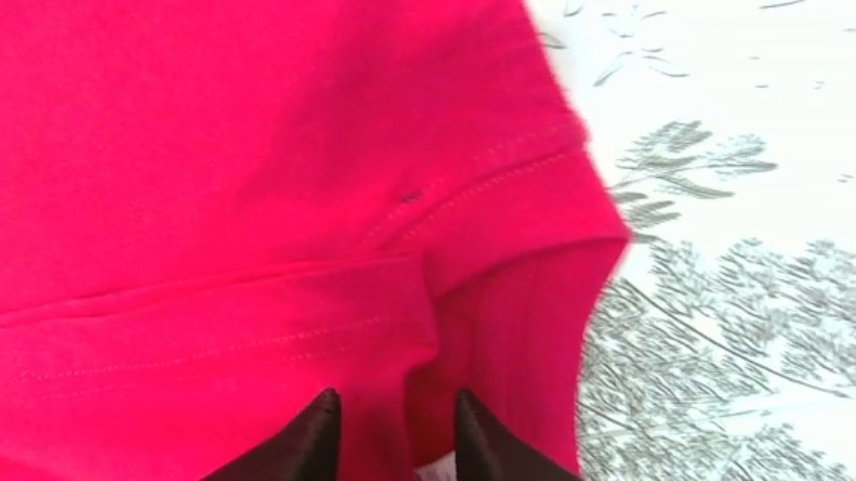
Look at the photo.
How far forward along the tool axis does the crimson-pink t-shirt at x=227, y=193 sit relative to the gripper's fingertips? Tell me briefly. Roughly 37 mm ahead of the tips.
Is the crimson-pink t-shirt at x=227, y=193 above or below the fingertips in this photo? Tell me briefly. The crimson-pink t-shirt at x=227, y=193 appears above the fingertips in the photo.
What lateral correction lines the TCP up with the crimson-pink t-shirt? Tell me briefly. Roughly 42 mm to the left for the crimson-pink t-shirt.
